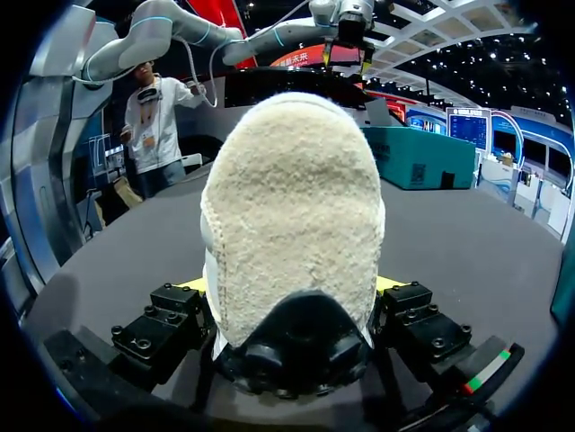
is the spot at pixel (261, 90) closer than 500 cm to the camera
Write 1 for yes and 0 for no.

1

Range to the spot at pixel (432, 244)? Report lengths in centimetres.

About 18.0 cm from the camera.

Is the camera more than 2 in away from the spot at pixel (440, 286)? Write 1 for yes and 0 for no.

1

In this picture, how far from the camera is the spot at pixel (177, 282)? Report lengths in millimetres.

Somewhere near 143 mm.

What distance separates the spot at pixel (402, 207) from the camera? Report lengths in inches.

About 11.3 in.

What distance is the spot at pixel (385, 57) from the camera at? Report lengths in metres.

Somewhere near 3.835 m.

